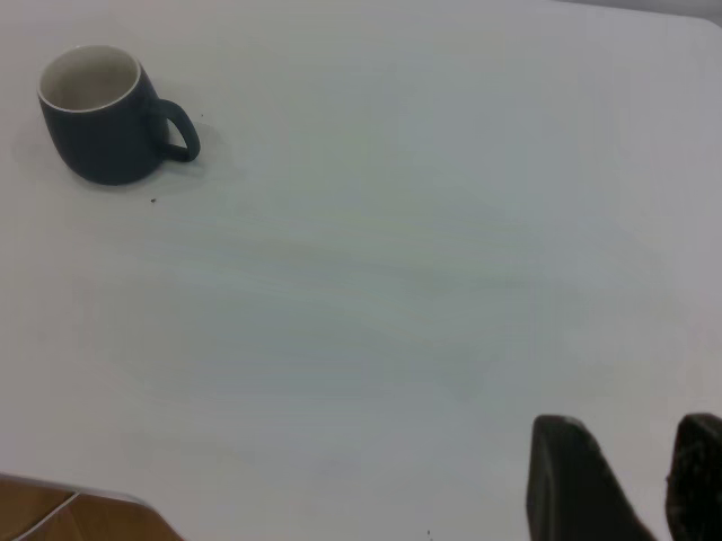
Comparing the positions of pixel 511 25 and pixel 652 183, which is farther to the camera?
pixel 511 25

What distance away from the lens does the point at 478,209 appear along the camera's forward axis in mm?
569

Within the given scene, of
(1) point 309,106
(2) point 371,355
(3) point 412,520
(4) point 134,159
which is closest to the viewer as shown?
(3) point 412,520

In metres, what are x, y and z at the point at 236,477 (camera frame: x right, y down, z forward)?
(-0.078, 0.133, 0.456)

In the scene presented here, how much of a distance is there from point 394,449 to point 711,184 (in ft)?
1.16

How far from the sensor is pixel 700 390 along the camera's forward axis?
1.595ft

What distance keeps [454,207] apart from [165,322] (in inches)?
9.78

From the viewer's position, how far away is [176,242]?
0.55m

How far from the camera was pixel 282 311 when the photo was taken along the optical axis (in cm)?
52.0

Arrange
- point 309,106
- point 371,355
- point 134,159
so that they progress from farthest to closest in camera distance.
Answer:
point 309,106 → point 134,159 → point 371,355

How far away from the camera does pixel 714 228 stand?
557mm

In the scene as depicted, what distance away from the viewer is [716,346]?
0.50 m

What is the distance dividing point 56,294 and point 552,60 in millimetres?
487

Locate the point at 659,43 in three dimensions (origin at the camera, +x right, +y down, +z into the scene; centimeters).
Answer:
(29.4, -22.6, 66.9)

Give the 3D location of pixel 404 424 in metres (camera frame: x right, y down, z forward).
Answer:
(0.034, 0.102, 0.474)

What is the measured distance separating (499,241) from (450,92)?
168 millimetres

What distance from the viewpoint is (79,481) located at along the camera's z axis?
0.46 metres

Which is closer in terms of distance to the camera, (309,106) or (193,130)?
(193,130)

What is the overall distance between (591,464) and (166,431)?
1.351ft

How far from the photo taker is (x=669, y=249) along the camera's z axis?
1.795ft

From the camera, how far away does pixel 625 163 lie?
59.2cm

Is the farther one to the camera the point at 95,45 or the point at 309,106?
the point at 309,106

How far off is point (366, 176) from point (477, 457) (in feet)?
0.83
